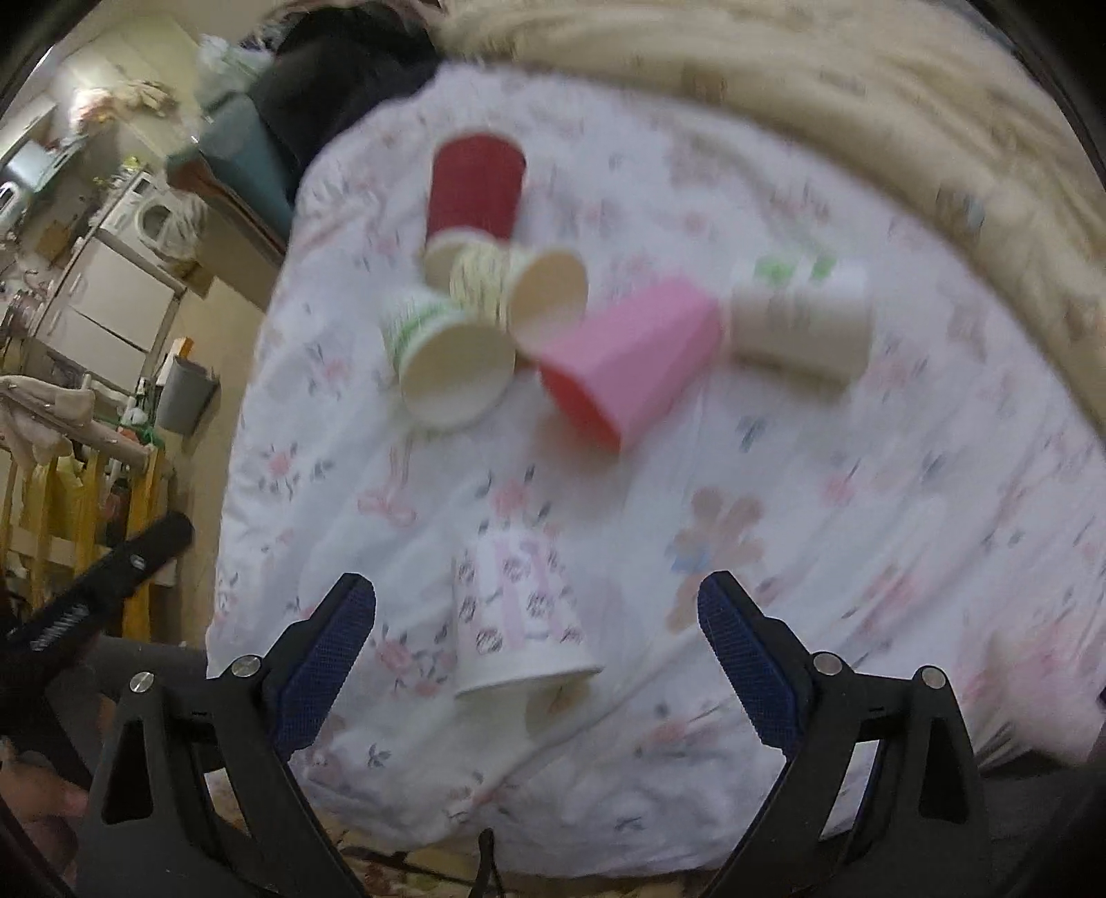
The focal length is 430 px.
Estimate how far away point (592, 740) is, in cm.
18.1
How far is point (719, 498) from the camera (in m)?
0.215
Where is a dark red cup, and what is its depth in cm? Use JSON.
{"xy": [477, 170], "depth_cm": 28.1}
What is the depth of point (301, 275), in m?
0.376
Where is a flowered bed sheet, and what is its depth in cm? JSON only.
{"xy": [877, 568], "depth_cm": 16.7}
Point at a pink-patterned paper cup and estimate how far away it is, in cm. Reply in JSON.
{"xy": [520, 634], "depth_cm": 16.3}
